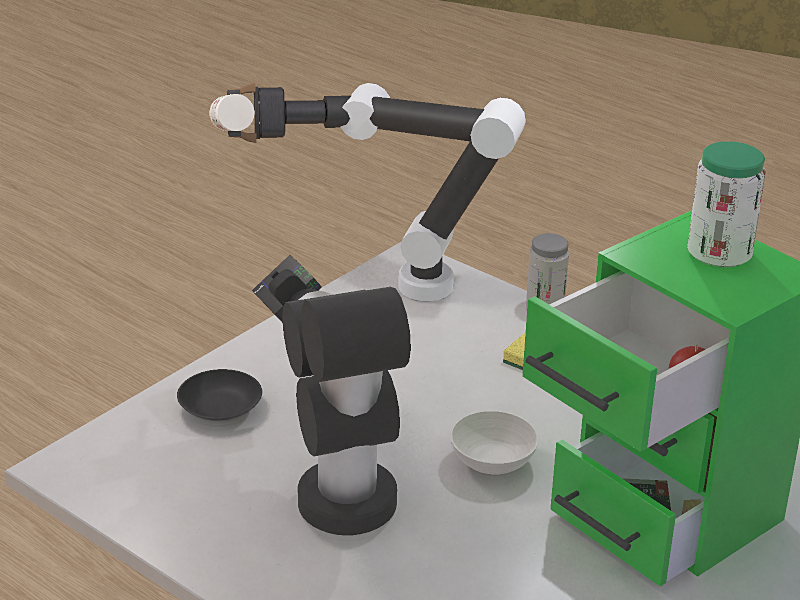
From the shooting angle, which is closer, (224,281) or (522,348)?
(522,348)

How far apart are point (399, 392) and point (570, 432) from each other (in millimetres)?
279

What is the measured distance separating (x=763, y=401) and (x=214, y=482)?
790mm

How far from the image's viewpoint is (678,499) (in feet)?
7.405

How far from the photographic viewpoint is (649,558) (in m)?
2.100

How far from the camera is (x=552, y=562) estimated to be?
2155 millimetres

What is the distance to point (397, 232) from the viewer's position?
178.38 inches

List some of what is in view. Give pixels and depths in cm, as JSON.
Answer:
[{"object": "bottle", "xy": [232, 112], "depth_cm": 257.5}, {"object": "bowl", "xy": [219, 394], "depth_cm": 246.7}]

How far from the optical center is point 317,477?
2.247 meters

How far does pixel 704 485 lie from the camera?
6.789 ft

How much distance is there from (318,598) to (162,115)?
3.299 metres

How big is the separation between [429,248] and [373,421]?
0.603 m

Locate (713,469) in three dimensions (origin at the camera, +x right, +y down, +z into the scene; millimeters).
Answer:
(405, 219, 2039)

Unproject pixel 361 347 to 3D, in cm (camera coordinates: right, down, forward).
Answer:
(-4.9, 6.0, 200.6)

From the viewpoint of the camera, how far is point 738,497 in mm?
2117

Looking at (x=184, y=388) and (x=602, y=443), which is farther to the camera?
(x=184, y=388)

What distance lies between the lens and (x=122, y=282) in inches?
168.17
